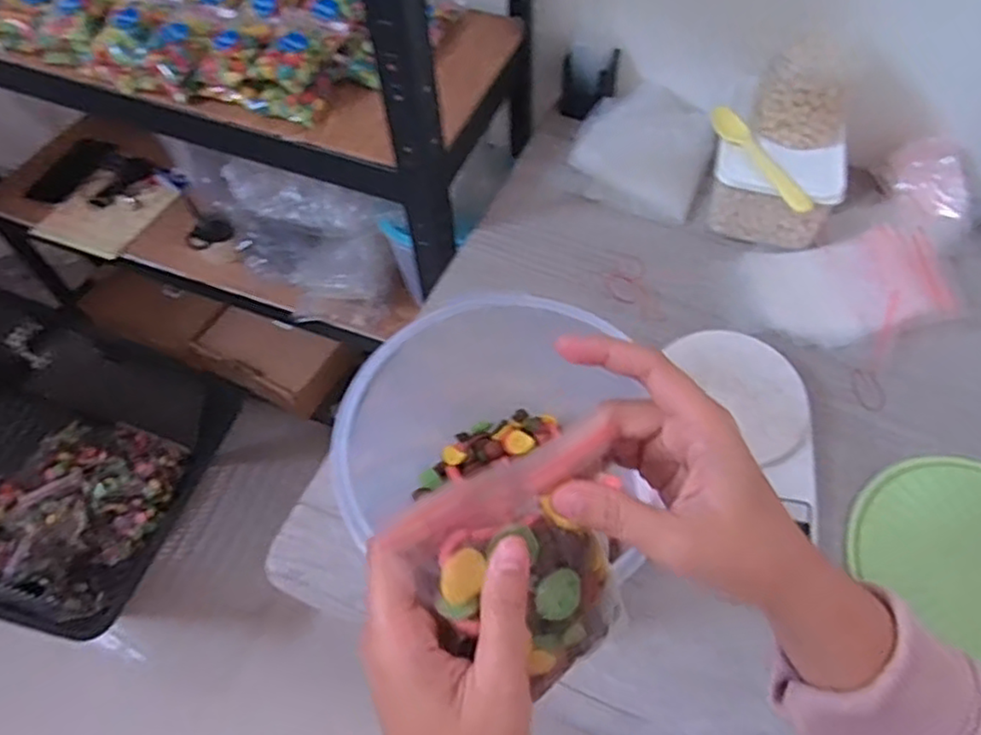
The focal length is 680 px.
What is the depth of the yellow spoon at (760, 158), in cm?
69.2
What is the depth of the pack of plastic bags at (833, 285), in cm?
69.5
